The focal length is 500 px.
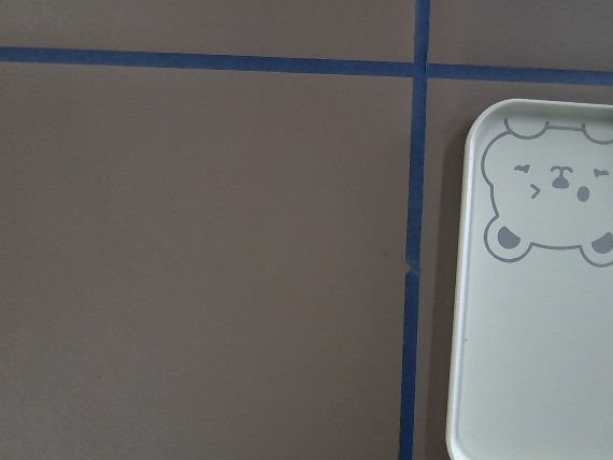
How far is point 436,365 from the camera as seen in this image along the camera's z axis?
35.0 cm

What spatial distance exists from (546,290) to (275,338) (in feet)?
0.631

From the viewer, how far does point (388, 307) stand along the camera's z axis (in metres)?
0.348

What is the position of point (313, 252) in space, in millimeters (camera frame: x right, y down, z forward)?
(5, 15, 347)

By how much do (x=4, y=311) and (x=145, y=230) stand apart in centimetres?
11.2

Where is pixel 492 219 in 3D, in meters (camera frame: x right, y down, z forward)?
(0.129, -0.007, 0.344)

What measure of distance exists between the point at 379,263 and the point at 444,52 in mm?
153

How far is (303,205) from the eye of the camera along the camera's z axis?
0.345m

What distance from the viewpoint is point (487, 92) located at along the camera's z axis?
0.343 m

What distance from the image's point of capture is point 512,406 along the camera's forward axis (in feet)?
1.143

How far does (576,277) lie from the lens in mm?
346

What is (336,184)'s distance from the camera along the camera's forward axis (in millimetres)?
345

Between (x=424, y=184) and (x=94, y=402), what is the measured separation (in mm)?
275

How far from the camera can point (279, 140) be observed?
1.127 feet

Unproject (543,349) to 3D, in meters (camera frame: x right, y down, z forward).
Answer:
(0.167, 0.084, 0.348)

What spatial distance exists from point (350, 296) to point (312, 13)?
19.5 cm

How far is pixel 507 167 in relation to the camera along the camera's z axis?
0.343 m

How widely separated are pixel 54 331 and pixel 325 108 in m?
0.242
